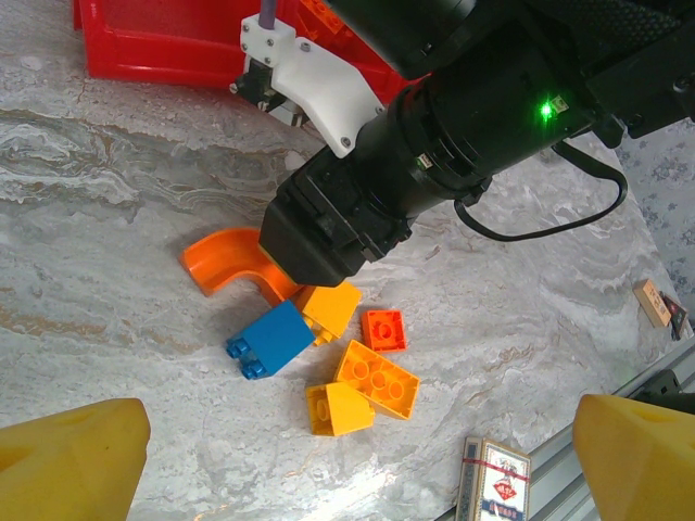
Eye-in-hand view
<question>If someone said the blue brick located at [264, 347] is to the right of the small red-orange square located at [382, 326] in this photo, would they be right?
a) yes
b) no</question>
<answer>b)</answer>
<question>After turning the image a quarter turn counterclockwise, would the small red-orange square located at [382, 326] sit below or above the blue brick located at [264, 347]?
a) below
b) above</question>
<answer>b)</answer>
